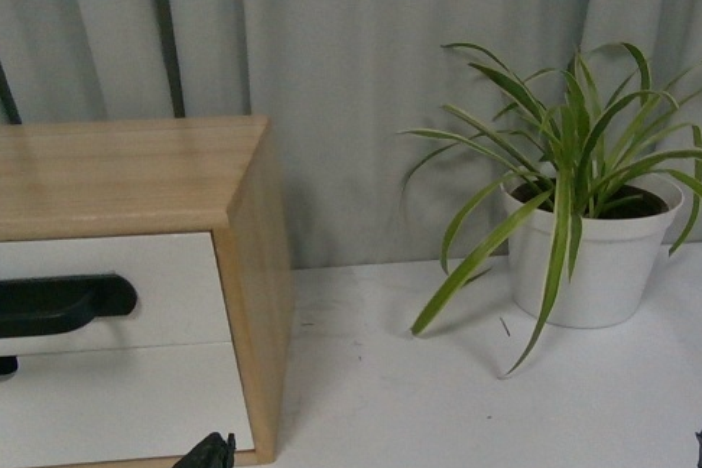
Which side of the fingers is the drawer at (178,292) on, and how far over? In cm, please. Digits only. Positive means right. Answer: -14.5
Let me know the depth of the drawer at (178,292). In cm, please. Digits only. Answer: 36.3
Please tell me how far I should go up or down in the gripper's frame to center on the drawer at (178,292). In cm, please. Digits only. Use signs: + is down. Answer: 10.5
